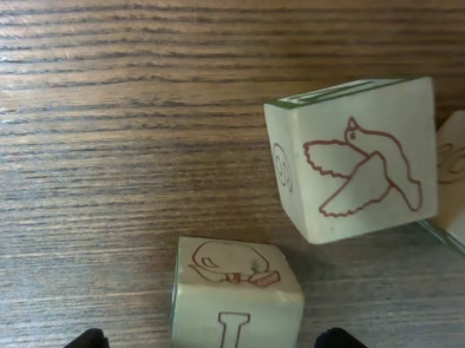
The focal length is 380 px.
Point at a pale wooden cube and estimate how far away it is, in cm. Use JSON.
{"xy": [237, 293], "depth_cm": 8.7}
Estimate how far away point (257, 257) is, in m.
0.10
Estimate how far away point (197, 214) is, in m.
0.11
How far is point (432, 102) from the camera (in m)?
0.08
